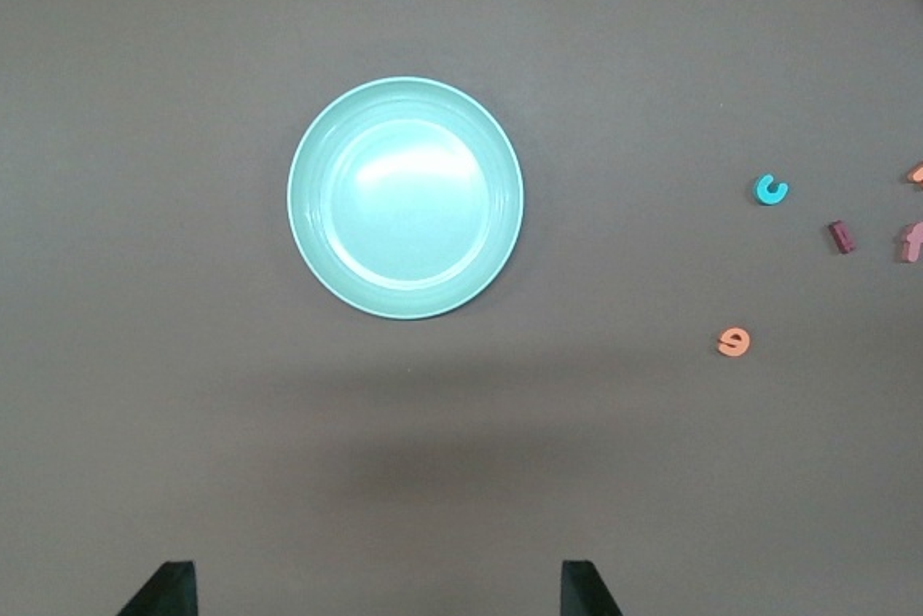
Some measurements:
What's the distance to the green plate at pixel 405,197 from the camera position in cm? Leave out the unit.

53.4

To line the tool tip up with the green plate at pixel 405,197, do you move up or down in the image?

up

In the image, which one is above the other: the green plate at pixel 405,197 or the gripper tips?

the green plate at pixel 405,197

